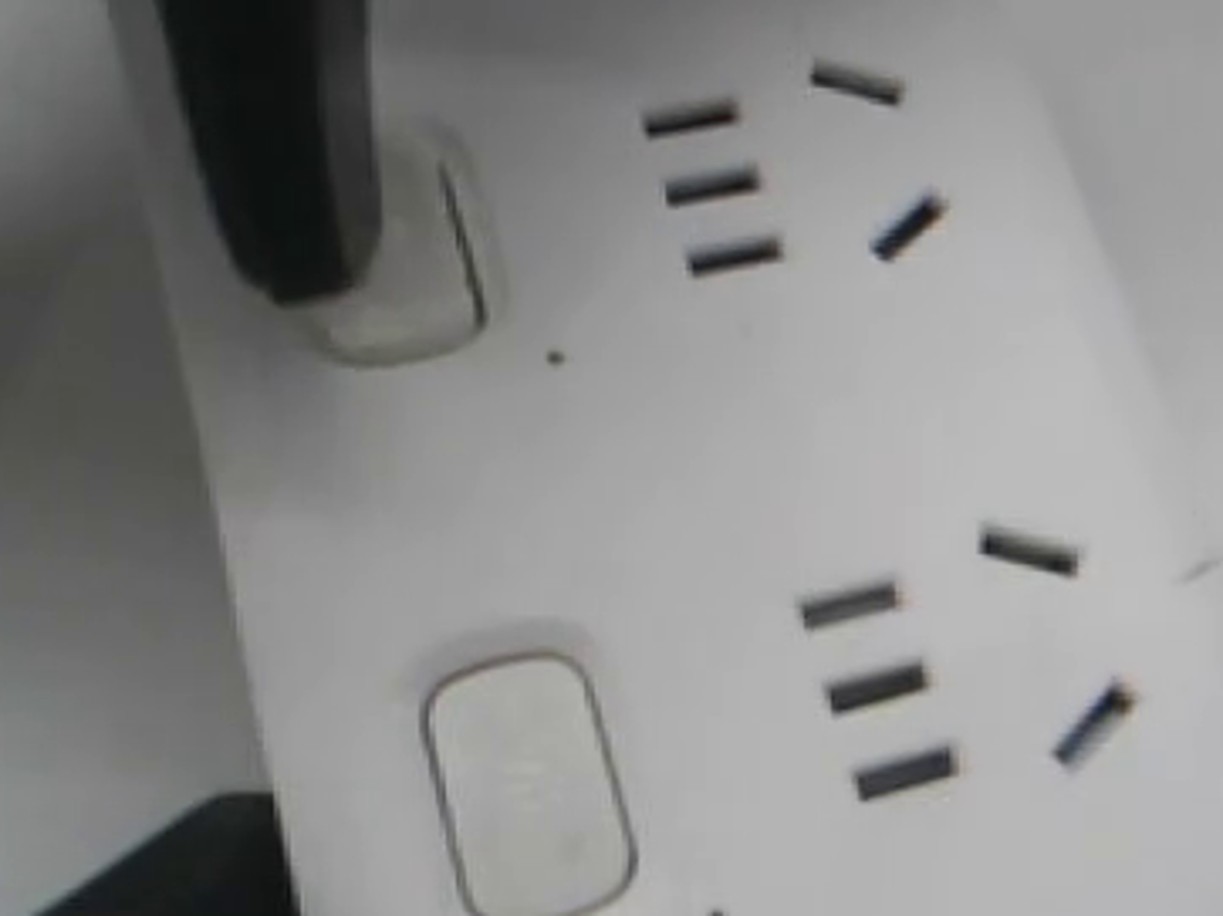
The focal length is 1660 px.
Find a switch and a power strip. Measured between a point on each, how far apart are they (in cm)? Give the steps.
Switch: pixel (518, 735), depth ≈ 10.2 cm
Power strip: pixel (809, 833), depth ≈ 10.1 cm
Gap in the image plane ≈ 1.9 cm
Depth gap = 10.2 − 10.1 = 0.1 cm
Straight-line distance = √(gap in the image plane² + depth gap²) = √(1.9² + 0.1²) = 1.9 cm
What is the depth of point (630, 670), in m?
0.103
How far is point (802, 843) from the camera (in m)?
0.101
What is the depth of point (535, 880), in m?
0.099
